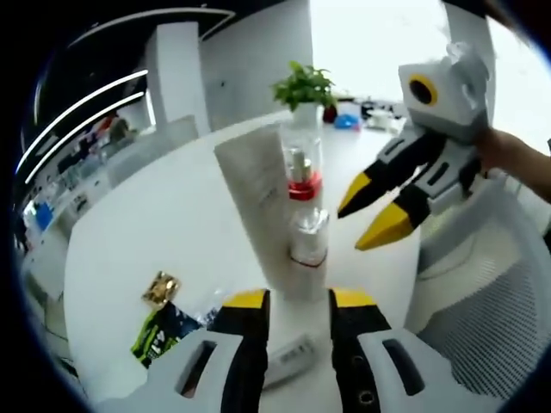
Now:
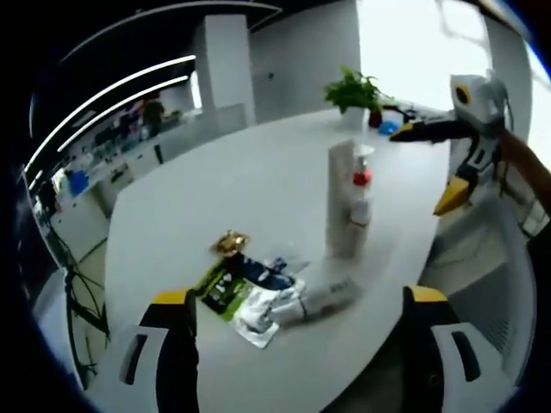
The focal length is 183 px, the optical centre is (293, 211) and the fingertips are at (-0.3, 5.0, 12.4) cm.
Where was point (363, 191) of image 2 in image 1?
[311, 210]
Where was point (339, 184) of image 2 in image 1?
[258, 204]
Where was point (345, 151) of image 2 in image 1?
[259, 144]
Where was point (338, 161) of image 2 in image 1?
[241, 163]
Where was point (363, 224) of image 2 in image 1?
[316, 264]
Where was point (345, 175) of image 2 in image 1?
[269, 190]
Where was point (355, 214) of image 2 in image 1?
[300, 248]
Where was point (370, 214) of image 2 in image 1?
[325, 244]
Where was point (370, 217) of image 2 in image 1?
[325, 248]
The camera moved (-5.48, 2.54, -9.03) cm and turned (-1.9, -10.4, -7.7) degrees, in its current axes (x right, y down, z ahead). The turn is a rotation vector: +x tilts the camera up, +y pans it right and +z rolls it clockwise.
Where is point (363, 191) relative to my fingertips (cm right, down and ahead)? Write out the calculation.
Same point in image 1: (311, 210)
Lens distortion: too large to triangulate
Estimated depth: about 23.4 cm
Right of the camera: about 9.5 cm
Down from the camera: about -2.7 cm
Offset = (right, down, depth) - fingertips = (9.5, -2.7, 23.4) - (-0.3, 5.0, 12.4) = (9.8, -7.7, 11.0) cm
If I closed now, would that point be between the fingertips? no
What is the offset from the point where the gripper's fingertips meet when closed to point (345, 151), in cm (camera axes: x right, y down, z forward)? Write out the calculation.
Same point in image 1: (259, 144)
Lens distortion: too large to triangulate
Estimated depth: about 19.7 cm
Right of the camera: about 6.0 cm
Down from the camera: about -7.0 cm
Offset = (right, down, depth) - fingertips = (6.0, -7.0, 19.7) - (-0.3, 5.0, 12.4) = (6.3, -12.0, 7.3) cm
If I closed now, would that point be between the fingertips? no
